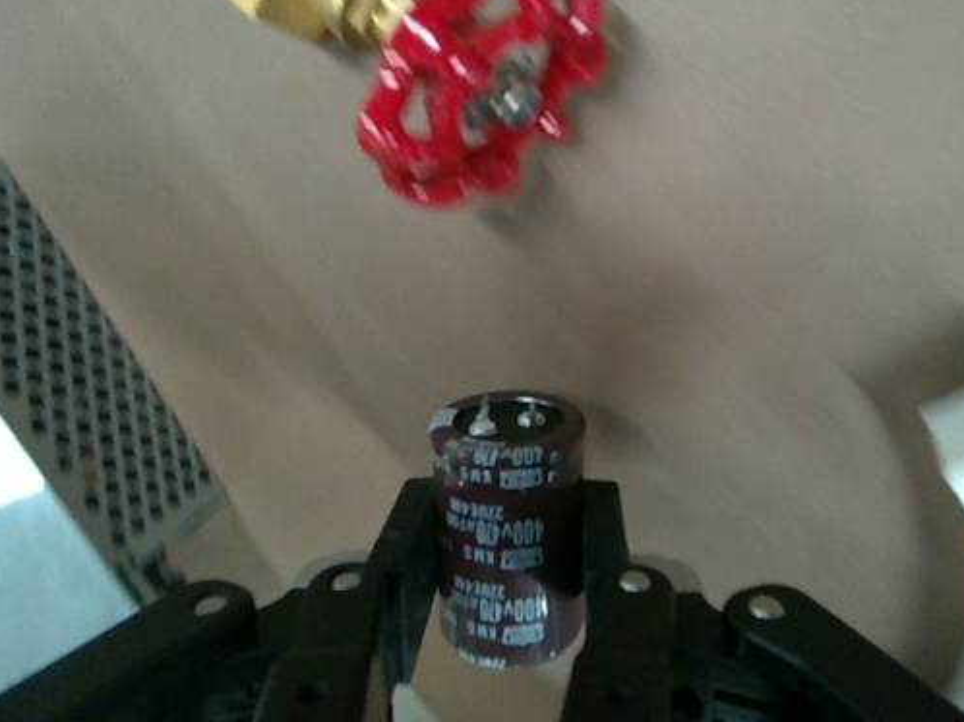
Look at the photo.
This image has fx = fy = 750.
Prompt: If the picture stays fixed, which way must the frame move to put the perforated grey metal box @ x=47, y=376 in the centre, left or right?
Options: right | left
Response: left

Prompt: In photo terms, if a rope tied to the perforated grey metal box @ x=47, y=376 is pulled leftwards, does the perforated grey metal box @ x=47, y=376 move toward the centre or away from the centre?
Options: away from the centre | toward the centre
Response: away from the centre

